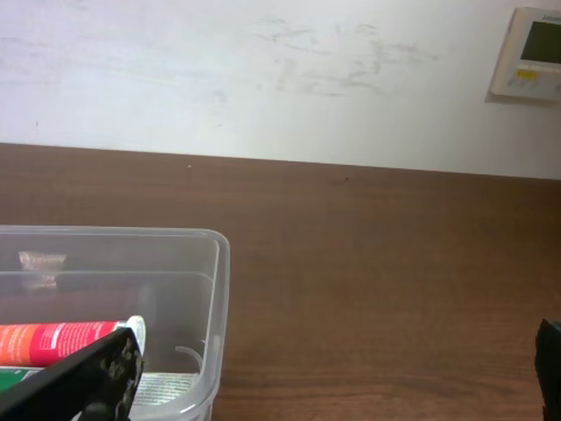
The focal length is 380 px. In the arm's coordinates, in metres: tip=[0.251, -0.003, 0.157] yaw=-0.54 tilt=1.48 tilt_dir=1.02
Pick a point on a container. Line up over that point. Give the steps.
Container: pixel (35, 274)
Where the gripper would land: below the picture
Gap right in the picture ≈ -0.190 m
Gap up in the picture ≈ 0.142 m
Picture right, in the arm's axes = (cos(yaw), sin(yaw)) = (cos(-0.54), sin(-0.54)) = (0.858, -0.514)
Picture up, in the arm's axes = (-sin(yaw), cos(yaw)) = (0.514, 0.858)
Move = gap right · picture right + gap up · picture up = -0.190 · (0.858, -0.514) + 0.142 · (0.514, 0.858) = (-0.090, 0.219) m
Target = tip + move = (0.251, -0.003) + (-0.090, 0.219) = (0.161, 0.216) m
Distance to move = √((-0.090)² + 0.219²) = 0.237 m
Lined up before the move (within 0.02 m)? 0.237 ≥ 0.02, so no
